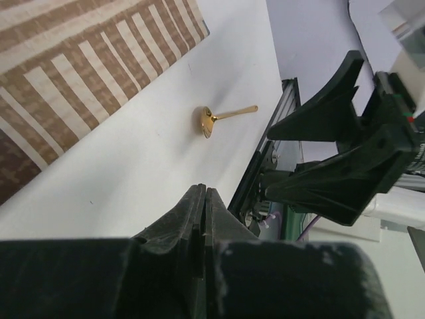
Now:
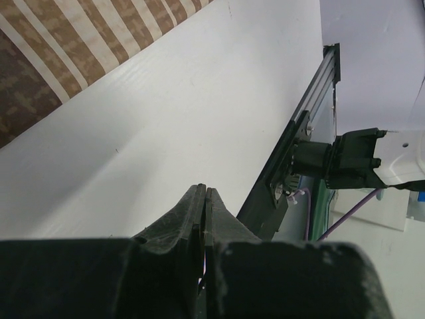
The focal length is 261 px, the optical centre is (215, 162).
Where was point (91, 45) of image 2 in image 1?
[66, 119]
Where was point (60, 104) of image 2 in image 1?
[40, 171]
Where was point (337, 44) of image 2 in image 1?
[295, 78]
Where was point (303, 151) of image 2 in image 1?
[268, 179]
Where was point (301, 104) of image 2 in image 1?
[265, 135]
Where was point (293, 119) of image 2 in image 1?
[258, 150]
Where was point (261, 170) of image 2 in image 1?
[230, 201]
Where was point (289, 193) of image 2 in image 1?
[259, 219]
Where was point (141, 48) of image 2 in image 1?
[109, 114]
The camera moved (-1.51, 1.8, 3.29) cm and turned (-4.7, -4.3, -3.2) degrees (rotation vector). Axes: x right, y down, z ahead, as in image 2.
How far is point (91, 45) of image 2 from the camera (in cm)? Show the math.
Same point in image 1: (66, 119)
Lens distortion: small
Corrected for the turn = (66, 119) rotated by (4.7, 4.3, 3.2) degrees = (92, 91)
Shift in y = 91 - 45 = 46 px
Pixels from centre = 91 - 162 = -71 px
Depth = (focal length * move down - pixels from centre * move ahead) / shift = (261 * 1.8 - (-71) * 3.29) / 46 = (469.8 - (-233.59)) / 46 = 703.39 / 46 = 15.3 cm
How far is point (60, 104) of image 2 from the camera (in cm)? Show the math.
Same point in image 1: (40, 171)
Lens distortion: small
Corrected for the turn = (40, 171) rotated by (4.7, 4.3, 3.2) degrees = (67, 141)
Shift in y = 141 - 104 = 37 px
Pixels from centre = 141 - 162 = -21 px
Depth = (focal length * move down - pixels from centre * move ahead) / shift = (261 * 1.8 - (-21) * 3.29) / 37 = (469.8 - (-69.09)) / 37 = 538.89 / 37 = 14.6 cm
